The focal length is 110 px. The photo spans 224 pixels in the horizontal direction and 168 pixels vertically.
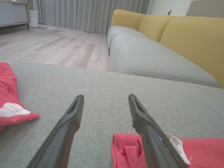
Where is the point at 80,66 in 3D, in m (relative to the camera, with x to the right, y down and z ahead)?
(-0.342, -0.188, 1.240)

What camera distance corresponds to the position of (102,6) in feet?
10.271

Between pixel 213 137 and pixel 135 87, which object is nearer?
pixel 213 137

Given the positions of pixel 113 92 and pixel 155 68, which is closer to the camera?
pixel 113 92

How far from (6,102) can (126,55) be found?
638 mm

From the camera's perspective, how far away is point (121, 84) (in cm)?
30.9

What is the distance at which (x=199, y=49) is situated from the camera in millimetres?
889

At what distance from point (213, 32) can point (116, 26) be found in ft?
6.161

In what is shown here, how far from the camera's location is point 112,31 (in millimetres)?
1966

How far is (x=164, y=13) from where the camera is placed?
2.221m

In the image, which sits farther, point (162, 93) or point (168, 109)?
point (162, 93)

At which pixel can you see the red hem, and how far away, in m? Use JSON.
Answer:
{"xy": [124, 149], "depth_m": 0.146}

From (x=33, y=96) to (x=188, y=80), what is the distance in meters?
0.675

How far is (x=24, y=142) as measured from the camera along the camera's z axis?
0.137 meters

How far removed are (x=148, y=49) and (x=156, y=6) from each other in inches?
95.33

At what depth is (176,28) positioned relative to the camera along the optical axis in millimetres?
1241

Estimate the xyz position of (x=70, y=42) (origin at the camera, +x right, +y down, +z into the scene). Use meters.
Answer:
(-0.733, -0.717, 1.977)

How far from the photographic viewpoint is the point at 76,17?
3215 mm
